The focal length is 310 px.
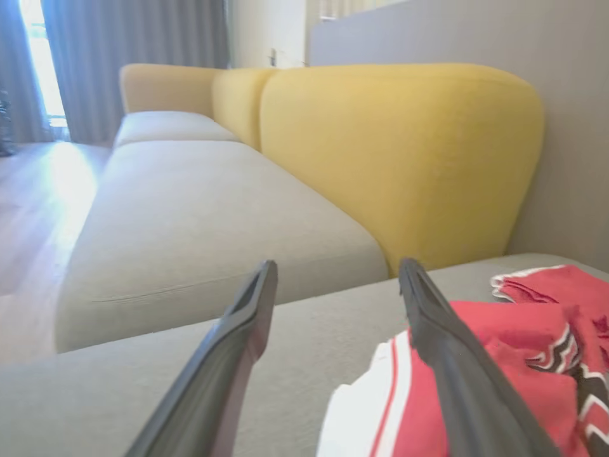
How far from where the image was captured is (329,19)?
4.725ft

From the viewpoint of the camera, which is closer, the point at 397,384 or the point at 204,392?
the point at 204,392

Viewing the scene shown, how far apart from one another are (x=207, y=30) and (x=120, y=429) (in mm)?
3660

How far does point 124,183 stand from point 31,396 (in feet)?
2.153

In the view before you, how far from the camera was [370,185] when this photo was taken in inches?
27.98

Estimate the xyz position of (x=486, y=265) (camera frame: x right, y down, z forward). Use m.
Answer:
(0.315, 0.064, 0.503)

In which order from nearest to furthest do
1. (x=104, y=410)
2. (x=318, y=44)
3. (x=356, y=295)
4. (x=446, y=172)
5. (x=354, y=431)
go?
(x=354, y=431)
(x=104, y=410)
(x=356, y=295)
(x=446, y=172)
(x=318, y=44)

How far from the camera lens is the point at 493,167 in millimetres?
568

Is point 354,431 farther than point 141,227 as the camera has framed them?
No

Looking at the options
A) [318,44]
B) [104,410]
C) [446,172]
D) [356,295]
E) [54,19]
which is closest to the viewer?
[104,410]

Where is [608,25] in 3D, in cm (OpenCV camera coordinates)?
(55.9, -37.9, 50.5)

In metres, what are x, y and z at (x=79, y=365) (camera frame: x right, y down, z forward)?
(-0.203, 0.124, 0.288)

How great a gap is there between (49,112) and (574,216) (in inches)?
149.86

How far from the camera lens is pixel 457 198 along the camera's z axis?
56.7 cm

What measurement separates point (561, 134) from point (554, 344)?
651mm

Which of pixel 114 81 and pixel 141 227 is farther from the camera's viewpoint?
pixel 114 81

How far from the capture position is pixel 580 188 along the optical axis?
0.575 meters

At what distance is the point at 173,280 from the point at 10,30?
3.453m

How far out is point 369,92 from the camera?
71.3 centimetres

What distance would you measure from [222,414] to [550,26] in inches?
34.92

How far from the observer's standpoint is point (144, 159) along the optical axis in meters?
1.030

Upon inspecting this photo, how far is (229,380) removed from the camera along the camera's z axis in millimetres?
68

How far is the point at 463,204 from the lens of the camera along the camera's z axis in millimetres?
578
